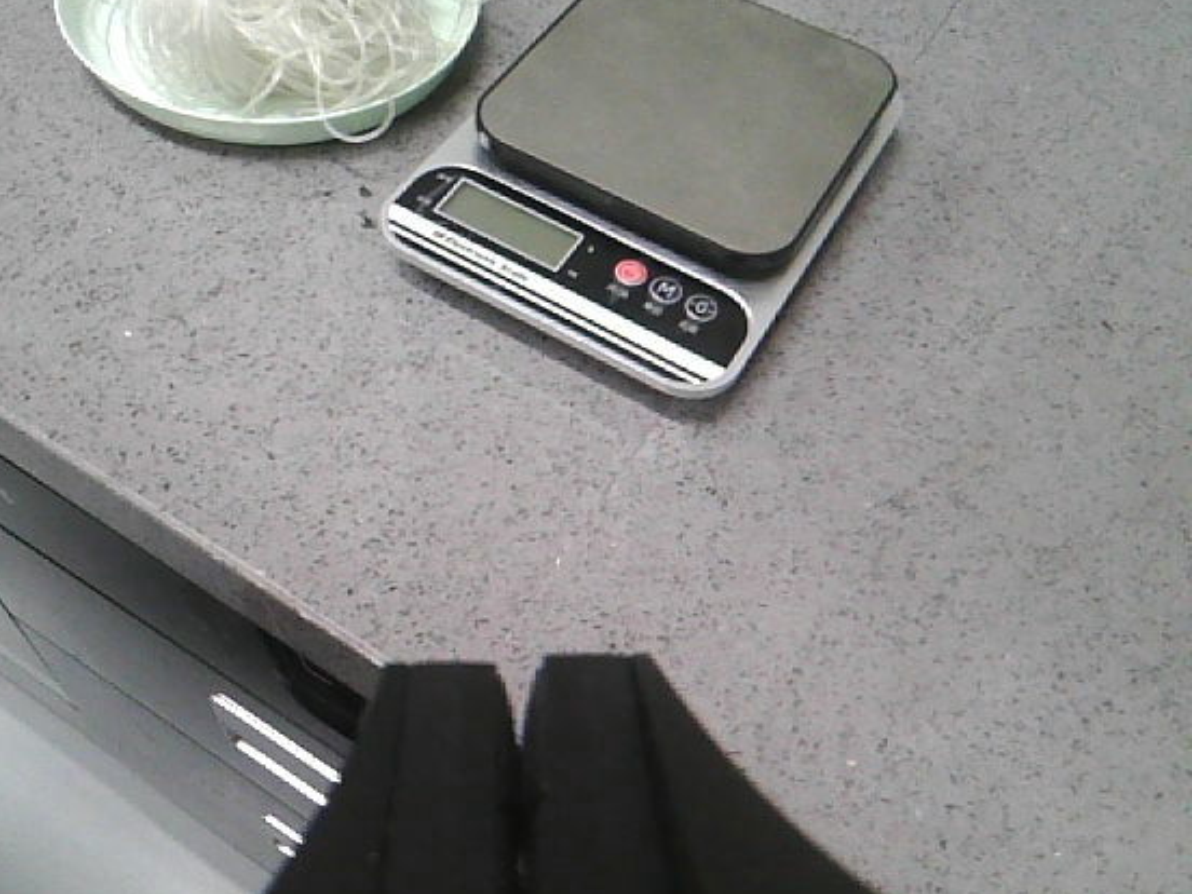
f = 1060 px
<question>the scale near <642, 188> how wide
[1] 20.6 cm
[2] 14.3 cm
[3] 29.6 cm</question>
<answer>2</answer>
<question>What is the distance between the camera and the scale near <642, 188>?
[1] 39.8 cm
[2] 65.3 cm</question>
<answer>1</answer>
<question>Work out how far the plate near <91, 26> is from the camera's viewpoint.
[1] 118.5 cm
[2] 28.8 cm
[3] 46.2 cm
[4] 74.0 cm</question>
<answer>3</answer>
